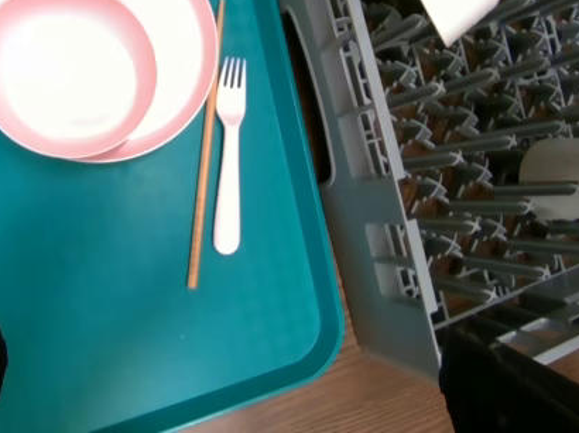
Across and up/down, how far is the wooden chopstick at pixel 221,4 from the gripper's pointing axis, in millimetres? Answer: 3 millimetres left, 35 millimetres up.
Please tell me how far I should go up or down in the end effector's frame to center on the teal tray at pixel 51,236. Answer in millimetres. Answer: 118 millimetres down.
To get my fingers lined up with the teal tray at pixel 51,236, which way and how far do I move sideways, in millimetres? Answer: 130 millimetres left.
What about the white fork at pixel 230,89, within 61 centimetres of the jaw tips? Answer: Yes.
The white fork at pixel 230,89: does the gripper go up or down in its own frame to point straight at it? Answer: Down.
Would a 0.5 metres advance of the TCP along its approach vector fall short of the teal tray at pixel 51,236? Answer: No.
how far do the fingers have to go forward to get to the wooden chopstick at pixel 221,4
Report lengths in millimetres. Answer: 339 millimetres.
